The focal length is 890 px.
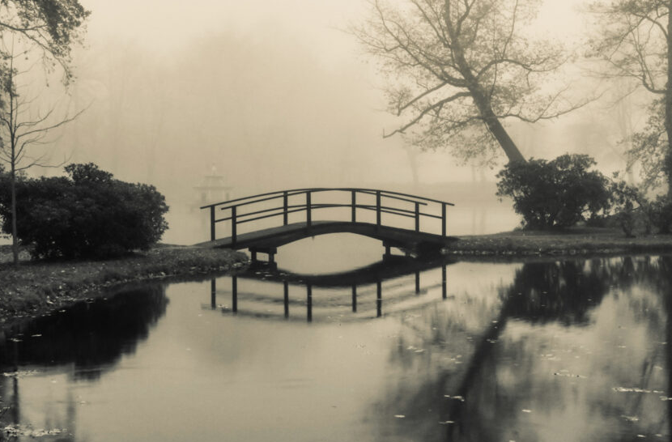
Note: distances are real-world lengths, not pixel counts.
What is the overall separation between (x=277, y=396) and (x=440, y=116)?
83.1ft

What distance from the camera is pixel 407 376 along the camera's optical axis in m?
9.96

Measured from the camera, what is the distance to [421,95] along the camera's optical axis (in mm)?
33436

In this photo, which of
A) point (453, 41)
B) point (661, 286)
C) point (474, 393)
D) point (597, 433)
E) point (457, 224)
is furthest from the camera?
point (457, 224)

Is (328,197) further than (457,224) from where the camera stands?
Yes

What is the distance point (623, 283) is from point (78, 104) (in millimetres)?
55178

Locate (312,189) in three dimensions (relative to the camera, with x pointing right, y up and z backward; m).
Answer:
(-0.63, 0.83, -23.53)

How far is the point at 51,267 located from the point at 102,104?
55.2 meters

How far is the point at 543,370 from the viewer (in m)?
10.0

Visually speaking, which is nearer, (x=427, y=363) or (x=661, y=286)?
(x=427, y=363)

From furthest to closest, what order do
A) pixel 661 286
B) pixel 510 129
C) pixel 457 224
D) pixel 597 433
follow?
pixel 510 129 > pixel 457 224 > pixel 661 286 > pixel 597 433

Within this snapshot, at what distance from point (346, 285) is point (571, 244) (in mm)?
7522

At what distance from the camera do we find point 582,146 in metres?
70.3

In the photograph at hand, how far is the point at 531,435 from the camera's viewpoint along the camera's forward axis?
7.61m

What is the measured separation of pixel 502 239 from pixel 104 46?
55.8 metres

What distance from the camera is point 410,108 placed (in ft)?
124

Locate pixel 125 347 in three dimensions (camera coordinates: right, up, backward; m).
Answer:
(-2.78, -1.67, -11.84)

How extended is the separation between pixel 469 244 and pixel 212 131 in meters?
54.7

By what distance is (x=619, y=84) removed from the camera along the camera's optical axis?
6069cm

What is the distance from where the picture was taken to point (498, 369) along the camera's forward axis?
1010cm

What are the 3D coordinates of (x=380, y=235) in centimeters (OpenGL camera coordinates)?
(124, -41, -2438)

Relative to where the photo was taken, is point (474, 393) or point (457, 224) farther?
point (457, 224)

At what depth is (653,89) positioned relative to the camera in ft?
112
